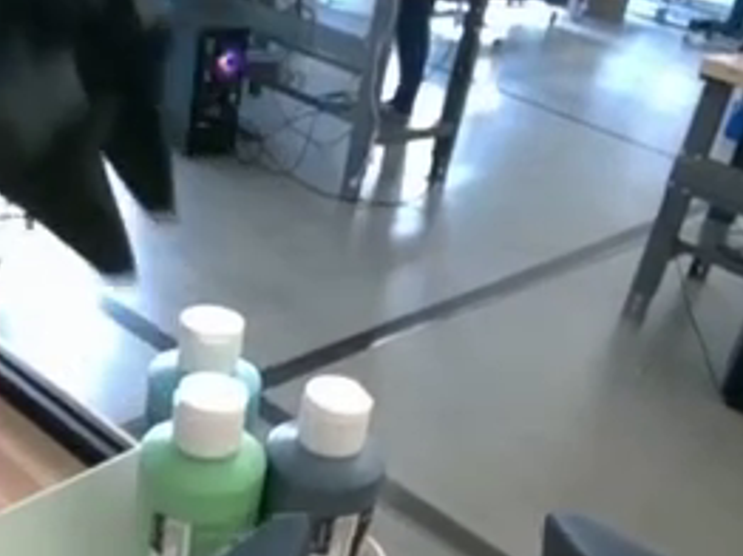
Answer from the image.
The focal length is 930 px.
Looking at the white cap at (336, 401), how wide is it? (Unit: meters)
0.026 m
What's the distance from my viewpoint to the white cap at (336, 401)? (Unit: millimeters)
361 mm
